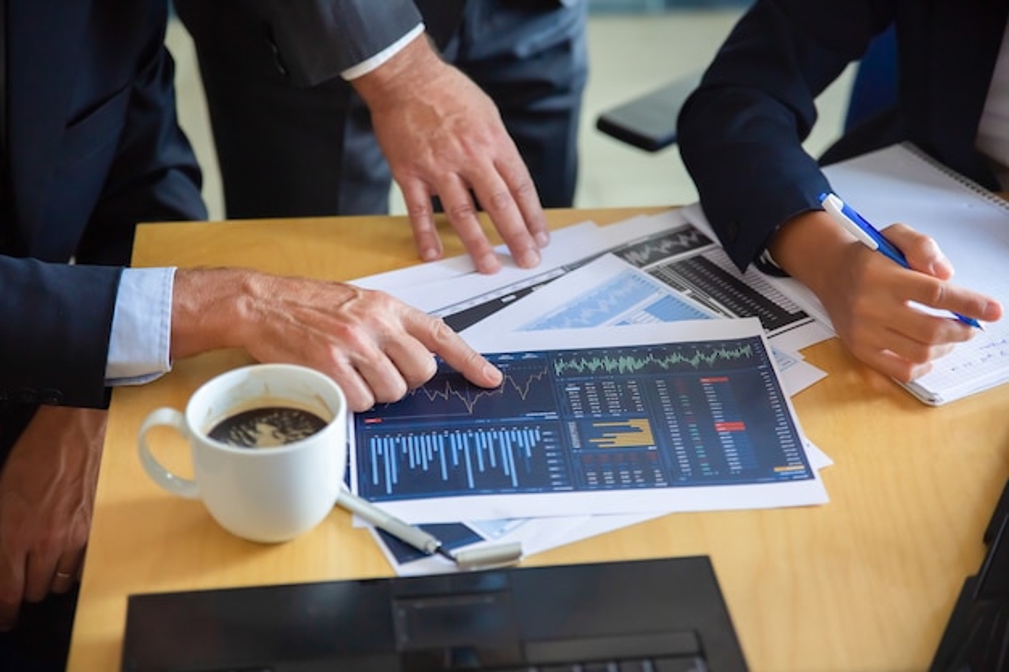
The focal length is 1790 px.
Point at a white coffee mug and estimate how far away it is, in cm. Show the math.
Position in the image: (258, 472)
Edge pixels: (139, 450), (345, 453)
Apparent size = √((345 - 139)² + (453 - 450)²) = 206 px
Real size ≈ 11.7 cm
Depth = focal length · real size / apparent size = 1790 · 11.7 / 206 = 101.7 cm
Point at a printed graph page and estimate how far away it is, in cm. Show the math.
Position in the image: (593, 429)
Edge pixels: (352, 452), (793, 413)
Apparent size = √((793 - 352)² + (452 - 413)²) = 443 px
Real size ≈ 27.8 cm
Depth = focal length · real size / apparent size = 1790 · 27.8 / 443 = 112.3 cm
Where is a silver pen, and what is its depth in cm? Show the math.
Position in the image: (429, 540)
Edge pixels: (337, 503), (514, 563)
Apparent size = √((514 - 337)² + (563 - 503)²) = 187 px
Real size ≈ 10.8 cm
Depth = focal length · real size / apparent size = 1790 · 10.8 / 187 = 103.4 cm
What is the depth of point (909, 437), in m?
1.135
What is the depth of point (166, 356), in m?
1.146
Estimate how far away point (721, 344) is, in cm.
120.2
